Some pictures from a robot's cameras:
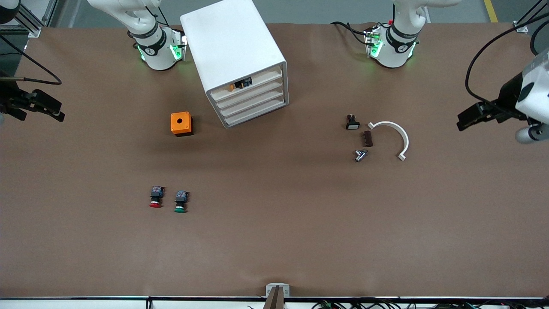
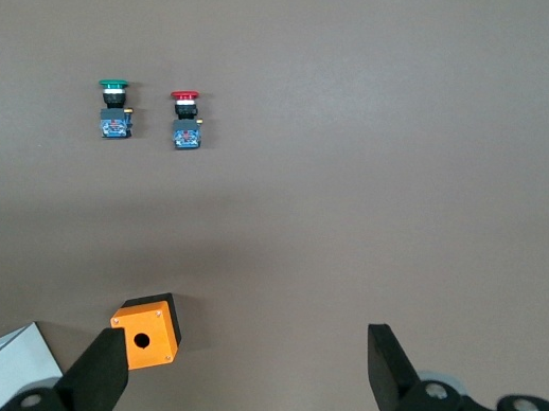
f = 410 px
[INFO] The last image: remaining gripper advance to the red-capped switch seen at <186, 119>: 0.42 metres
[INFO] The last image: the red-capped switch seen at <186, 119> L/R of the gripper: left
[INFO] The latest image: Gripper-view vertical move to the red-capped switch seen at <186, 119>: up
